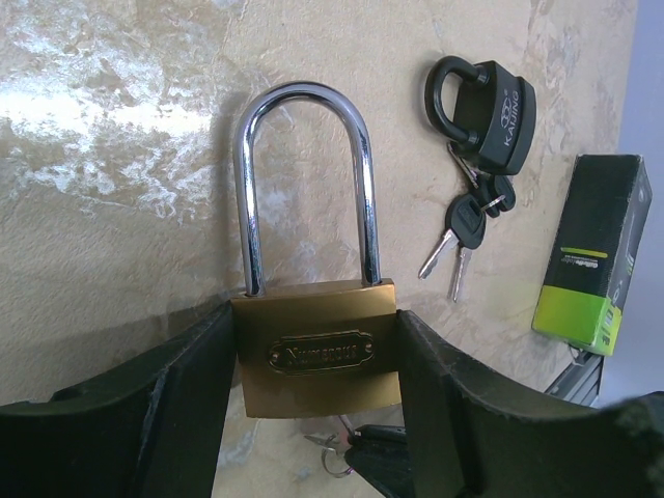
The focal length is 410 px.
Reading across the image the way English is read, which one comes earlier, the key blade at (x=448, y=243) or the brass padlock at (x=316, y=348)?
the brass padlock
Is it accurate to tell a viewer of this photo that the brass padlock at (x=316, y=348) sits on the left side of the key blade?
yes
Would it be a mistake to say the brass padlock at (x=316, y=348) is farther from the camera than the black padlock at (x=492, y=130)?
yes
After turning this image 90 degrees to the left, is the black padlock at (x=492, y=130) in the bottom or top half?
top
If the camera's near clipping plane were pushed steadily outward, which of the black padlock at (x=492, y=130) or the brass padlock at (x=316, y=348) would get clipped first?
the brass padlock
